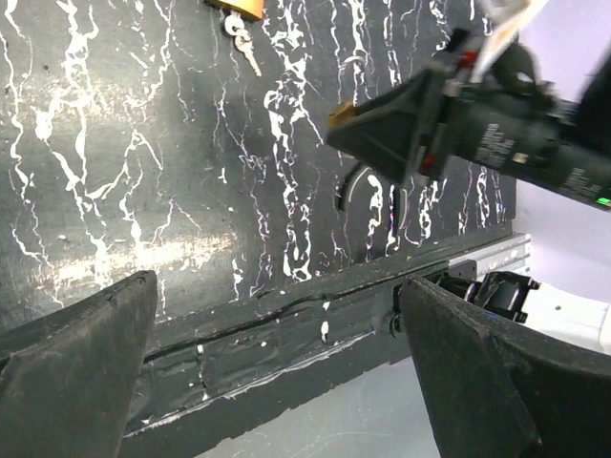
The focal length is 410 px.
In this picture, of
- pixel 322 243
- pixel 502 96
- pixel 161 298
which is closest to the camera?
pixel 502 96

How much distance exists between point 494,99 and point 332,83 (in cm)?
25.0

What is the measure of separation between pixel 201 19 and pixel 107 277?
25.2cm

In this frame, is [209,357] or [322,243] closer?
[209,357]

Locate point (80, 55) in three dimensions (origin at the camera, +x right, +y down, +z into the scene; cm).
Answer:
(-18.1, -14.0, 32.2)

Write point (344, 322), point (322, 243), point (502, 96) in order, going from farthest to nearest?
point (344, 322) → point (322, 243) → point (502, 96)

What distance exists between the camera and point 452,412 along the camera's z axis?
4.19 inches

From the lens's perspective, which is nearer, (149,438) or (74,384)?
(74,384)

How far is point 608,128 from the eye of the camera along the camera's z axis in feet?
0.74

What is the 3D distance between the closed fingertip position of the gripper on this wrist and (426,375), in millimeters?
58

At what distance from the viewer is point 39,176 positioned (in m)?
0.31

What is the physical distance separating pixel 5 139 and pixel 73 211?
7.1cm

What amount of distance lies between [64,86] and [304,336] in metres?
0.36

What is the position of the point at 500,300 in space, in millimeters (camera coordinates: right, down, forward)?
(250, 92, 541)

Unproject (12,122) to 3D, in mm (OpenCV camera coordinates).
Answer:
(-221, -80, 298)

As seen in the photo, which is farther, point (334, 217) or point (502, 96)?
point (334, 217)

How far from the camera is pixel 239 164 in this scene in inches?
16.58

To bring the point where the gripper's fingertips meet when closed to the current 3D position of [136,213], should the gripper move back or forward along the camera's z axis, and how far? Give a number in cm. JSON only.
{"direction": "forward", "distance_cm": 21.2}

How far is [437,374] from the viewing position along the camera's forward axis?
0.383ft

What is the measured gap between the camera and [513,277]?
55.4cm

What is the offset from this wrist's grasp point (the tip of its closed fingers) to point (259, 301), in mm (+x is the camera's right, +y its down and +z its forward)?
(-41, 62, 307)

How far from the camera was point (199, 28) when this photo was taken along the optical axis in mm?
380

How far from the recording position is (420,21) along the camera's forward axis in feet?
1.87

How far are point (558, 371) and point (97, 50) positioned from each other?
37.7 cm

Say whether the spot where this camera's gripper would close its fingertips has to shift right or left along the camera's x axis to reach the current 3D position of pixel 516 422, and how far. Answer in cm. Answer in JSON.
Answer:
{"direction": "right", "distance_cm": 5.0}

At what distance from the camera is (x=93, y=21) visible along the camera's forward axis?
0.33m
